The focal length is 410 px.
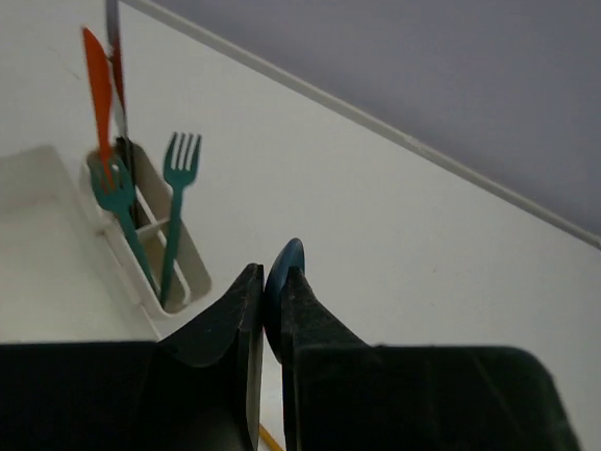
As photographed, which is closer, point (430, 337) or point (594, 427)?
point (430, 337)

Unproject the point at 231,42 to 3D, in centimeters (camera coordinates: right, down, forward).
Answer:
(-9.9, -26.3, 58.2)

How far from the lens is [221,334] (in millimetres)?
83

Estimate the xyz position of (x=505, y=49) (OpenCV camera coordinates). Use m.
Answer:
(0.261, -0.224, 0.523)

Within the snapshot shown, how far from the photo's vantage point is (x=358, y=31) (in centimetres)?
53.6

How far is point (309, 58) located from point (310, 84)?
39mm

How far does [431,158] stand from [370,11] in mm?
269

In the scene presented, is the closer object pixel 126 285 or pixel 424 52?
pixel 126 285

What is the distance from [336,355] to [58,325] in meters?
0.384

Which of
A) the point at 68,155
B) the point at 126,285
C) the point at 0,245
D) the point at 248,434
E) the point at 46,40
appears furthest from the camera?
the point at 46,40

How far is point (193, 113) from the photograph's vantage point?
1.616ft

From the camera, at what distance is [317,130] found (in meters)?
0.580

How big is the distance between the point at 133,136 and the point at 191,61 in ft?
0.467

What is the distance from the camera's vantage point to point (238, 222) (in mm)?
466

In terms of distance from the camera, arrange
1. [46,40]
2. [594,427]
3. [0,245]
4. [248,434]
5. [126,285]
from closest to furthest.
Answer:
1. [248,434]
2. [126,285]
3. [0,245]
4. [46,40]
5. [594,427]

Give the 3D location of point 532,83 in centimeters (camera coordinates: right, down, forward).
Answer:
(31.8, -19.4, 56.2)

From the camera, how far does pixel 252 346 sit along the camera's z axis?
0.291 ft

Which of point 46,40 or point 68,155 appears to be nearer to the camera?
point 68,155

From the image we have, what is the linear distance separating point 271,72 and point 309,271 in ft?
0.982

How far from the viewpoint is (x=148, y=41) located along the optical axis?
0.501 m

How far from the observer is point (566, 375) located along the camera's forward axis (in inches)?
25.12

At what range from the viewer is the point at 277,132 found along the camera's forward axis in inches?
21.43

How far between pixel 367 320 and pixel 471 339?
0.178 metres
